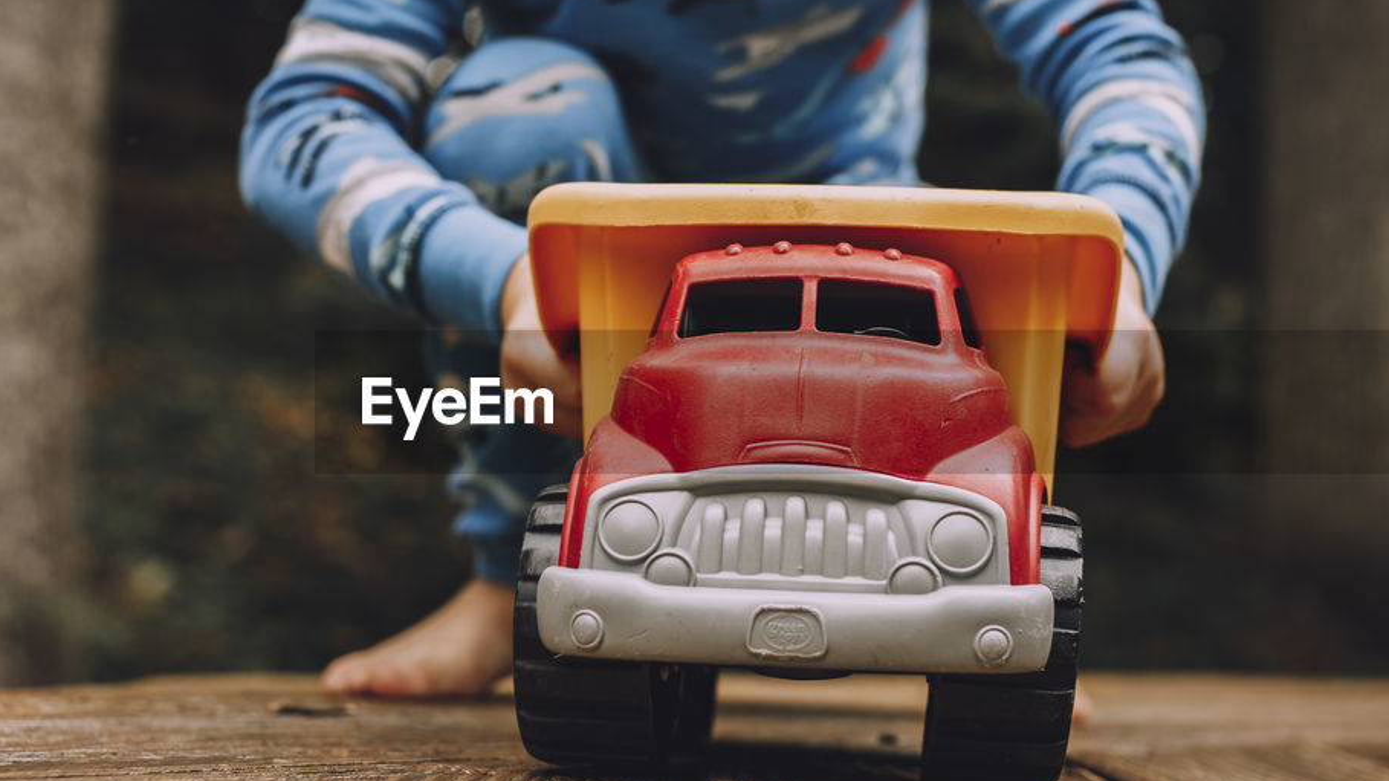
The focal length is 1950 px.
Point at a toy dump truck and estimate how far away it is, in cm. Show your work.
Position in the image: (809, 462)
Endpoints: (573, 761), (1019, 197)
Size in pixels = √((1019 - 573)² + (761 - 197)²) = 719 px
Actual size ≈ 24.5 cm
Distance = focal length × actual size / size in pixels = 1950 × 24.5 / 719 = 66.4 cm
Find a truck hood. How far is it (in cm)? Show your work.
Position in the image: (810, 399)
Endpoints: (615, 399), (1006, 404)
Size in pixels = √((1006 - 615)² + (404 - 399)²) = 391 px
Actual size ≈ 13.2 cm
Distance = focal length × actual size / size in pixels = 1950 × 13.2 / 391 = 65.8 cm
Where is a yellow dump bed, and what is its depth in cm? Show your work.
Position in the image: (955, 225)
Endpoints: (532, 249), (1113, 285)
Size in pixels = √((1113 - 532)² + (285 - 249)²) = 582 px
Actual size ≈ 21.5 cm
Distance = focal length × actual size / size in pixels = 1950 × 21.5 / 582 = 72.0 cm
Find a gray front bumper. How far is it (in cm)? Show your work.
Position in the image: (796, 627)
Endpoints: (543, 615), (1047, 635)
Size in pixels = √((1047 - 543)² + (635 - 615)²) = 504 px
Actual size ≈ 16.3 cm
Distance = focal length × actual size / size in pixels = 1950 × 16.3 / 504 = 63.1 cm
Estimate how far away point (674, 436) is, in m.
0.663
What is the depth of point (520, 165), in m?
0.948
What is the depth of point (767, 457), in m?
0.649
